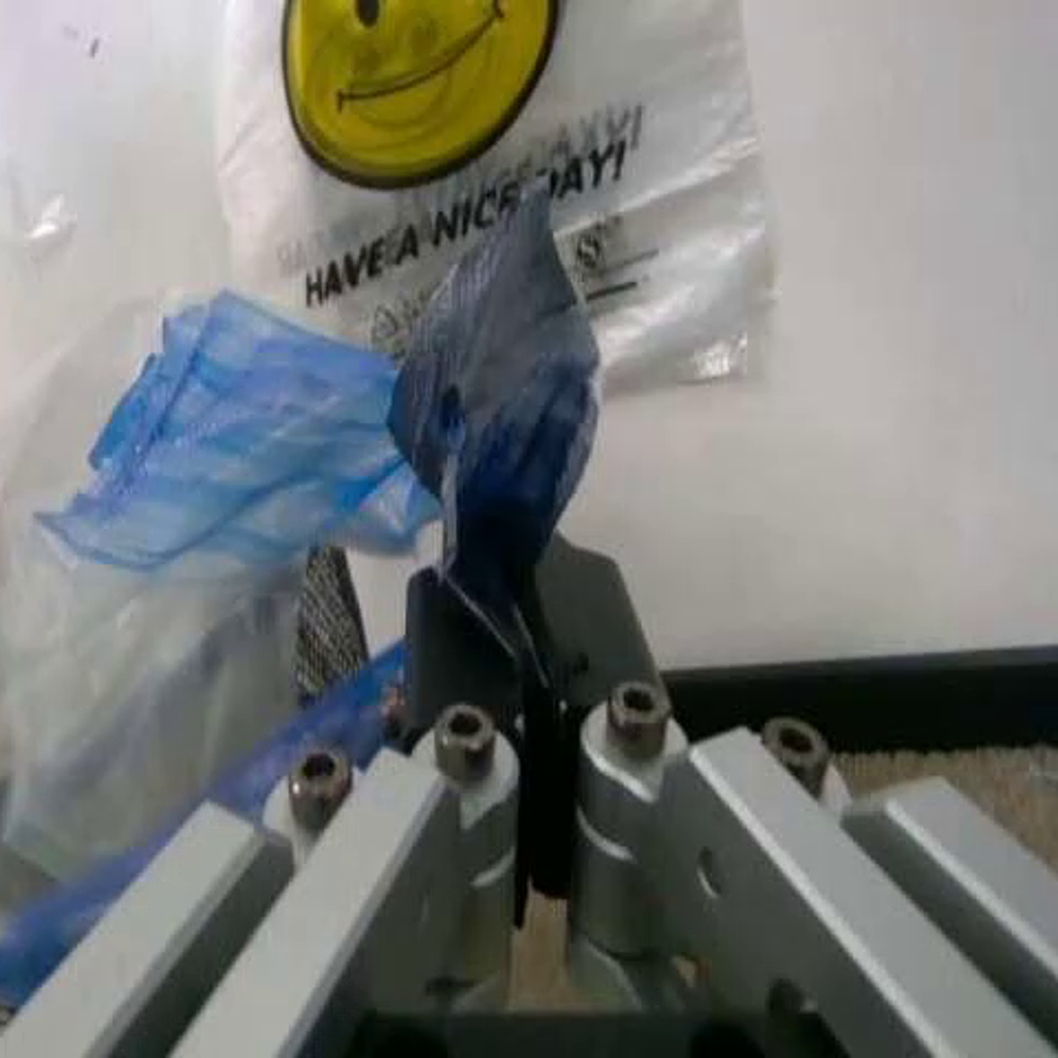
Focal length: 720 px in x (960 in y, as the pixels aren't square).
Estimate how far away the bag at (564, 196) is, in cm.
44.1
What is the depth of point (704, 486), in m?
0.441
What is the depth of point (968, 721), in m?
0.422
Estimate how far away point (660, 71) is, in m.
0.375
